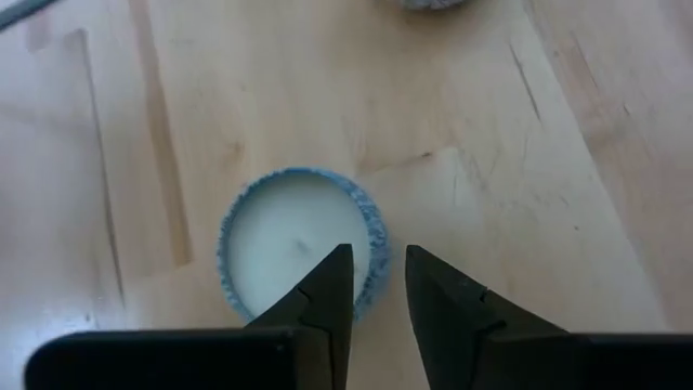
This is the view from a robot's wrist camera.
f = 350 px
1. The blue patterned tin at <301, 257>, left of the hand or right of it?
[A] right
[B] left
B
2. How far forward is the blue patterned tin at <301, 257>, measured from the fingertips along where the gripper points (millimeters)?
9 mm
